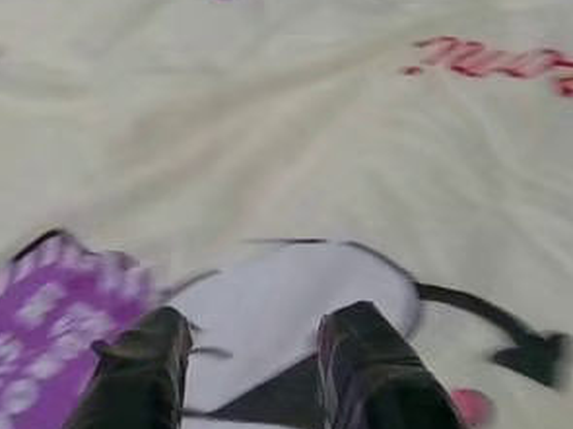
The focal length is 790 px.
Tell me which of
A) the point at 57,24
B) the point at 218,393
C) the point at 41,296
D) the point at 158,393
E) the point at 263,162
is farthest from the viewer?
the point at 57,24

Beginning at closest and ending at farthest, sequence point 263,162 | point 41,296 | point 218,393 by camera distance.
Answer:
point 218,393 < point 41,296 < point 263,162

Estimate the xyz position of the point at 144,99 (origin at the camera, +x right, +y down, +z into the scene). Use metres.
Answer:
(-0.067, -0.054, 0.368)

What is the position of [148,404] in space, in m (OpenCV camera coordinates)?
(-0.014, 0.019, 0.077)

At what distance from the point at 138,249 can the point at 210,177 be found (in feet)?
0.178

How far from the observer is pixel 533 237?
252 millimetres

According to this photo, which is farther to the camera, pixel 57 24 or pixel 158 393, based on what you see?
pixel 57 24

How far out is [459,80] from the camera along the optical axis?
330 millimetres

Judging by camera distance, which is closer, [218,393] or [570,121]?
[218,393]

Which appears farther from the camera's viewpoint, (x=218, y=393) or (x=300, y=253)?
(x=300, y=253)

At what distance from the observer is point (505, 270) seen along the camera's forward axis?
24.4cm

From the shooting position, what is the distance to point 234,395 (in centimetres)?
22.3

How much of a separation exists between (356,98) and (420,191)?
0.246 ft

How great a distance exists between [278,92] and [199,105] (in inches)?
1.39

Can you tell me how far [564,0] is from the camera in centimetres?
36.4

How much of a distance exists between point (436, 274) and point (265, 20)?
0.741 ft

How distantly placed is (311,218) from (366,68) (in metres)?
0.101

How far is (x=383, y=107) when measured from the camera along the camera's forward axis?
1.067 ft

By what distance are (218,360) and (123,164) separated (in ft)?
0.427

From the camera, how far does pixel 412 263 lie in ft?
0.826

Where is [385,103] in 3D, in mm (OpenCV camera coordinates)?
(38, -44, 326)

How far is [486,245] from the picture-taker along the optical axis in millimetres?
253

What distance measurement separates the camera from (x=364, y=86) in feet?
1.128
